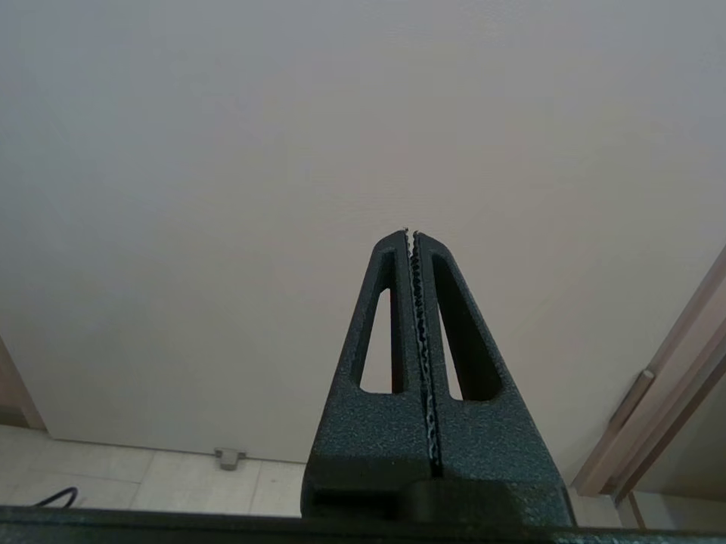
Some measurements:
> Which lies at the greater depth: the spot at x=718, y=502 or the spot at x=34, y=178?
The spot at x=718, y=502.
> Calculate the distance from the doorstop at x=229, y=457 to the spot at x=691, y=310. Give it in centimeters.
~70.8 centimeters.
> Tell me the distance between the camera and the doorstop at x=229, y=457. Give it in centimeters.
~81.0 centimeters.
